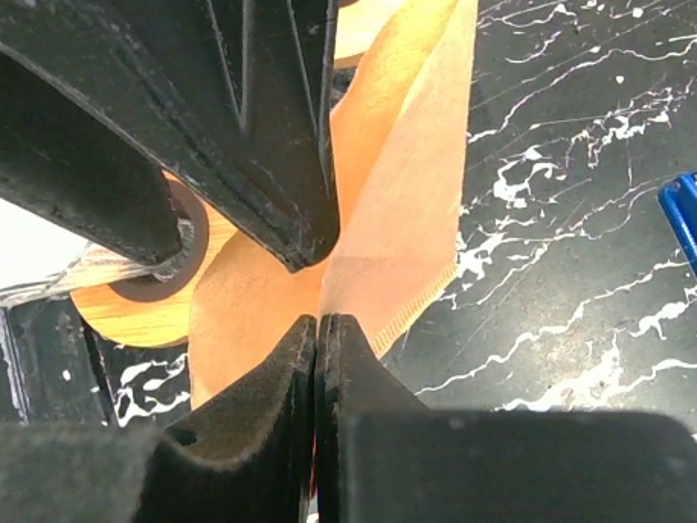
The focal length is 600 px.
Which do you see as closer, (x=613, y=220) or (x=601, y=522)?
(x=601, y=522)

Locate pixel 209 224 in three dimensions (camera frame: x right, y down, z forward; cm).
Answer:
(-6.4, -1.7, 27.8)

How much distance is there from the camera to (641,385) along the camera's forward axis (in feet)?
1.132

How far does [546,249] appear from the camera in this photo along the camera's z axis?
37.5 centimetres

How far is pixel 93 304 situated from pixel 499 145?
267 millimetres

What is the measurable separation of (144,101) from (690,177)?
333 millimetres

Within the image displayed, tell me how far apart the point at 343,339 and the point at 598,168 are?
1.019 feet

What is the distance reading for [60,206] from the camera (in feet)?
0.416

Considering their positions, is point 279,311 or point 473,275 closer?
point 279,311

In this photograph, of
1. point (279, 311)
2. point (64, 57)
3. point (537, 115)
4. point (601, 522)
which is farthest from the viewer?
point (537, 115)

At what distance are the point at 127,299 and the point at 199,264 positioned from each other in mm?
40

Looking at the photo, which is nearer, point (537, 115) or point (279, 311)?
point (279, 311)

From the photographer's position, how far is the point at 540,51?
403 millimetres

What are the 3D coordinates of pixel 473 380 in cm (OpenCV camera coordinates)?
(7.7, 7.4, 37.1)

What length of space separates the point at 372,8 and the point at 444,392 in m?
0.229

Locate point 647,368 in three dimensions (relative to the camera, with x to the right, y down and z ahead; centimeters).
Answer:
(17.4, 6.2, 34.6)

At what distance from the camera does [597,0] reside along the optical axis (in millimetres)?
399

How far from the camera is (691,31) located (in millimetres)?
378

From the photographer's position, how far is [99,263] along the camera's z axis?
224 millimetres

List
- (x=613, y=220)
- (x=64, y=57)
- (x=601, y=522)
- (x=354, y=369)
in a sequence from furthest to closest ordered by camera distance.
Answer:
(x=613, y=220), (x=354, y=369), (x=64, y=57), (x=601, y=522)

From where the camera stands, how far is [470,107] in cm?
40.8

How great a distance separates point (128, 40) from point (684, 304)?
359 millimetres

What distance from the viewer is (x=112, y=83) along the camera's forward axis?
0.077m
